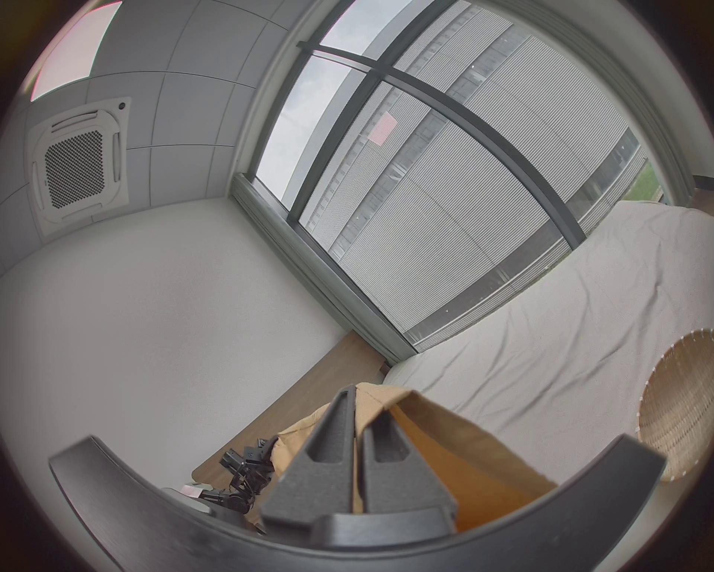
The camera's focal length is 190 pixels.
- So is the surface at (280, 238) further from the camera than 0.76 m, would you say?
- Yes
- Are the camera and the surface at (370, 370) more than 3 m apart?
- No
- If you stretched a string from the surface at (282, 127) straight to the surface at (280, 238), how long would it be? Use a full sentence.
- A string stretched from the surface at (282, 127) to the surface at (280, 238) would measure 1.1 m.
- Could you tell me how far apart the surface at (360, 219) and the surface at (454, 159) really are? Use a full sentence.
- The direct distance between the surface at (360, 219) and the surface at (454, 159) works out to 0.8 m.
- Of the surface at (234, 168) and the surface at (454, 159), is the latter farther from the camera?
- No
- how far away is the surface at (282, 127) from the camera in this shot
Use a full sentence.
- The photo places the surface at (282, 127) at a depth of 1.5 m.
